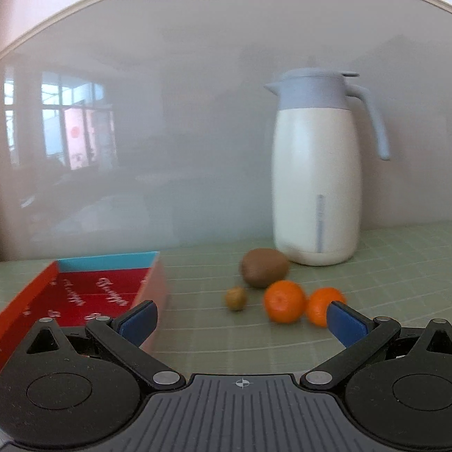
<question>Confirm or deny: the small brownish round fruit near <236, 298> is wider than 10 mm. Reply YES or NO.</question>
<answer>YES.</answer>
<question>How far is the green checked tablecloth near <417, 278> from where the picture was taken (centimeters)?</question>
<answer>It's 28.3 cm away.</answer>
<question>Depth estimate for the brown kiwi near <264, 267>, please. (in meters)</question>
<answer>Approximately 0.296 m.</answer>
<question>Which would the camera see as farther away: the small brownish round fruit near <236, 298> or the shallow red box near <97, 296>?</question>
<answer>The shallow red box is further.</answer>
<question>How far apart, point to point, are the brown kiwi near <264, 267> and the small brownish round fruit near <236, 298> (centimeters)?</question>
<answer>Looks like 5.3 cm.</answer>
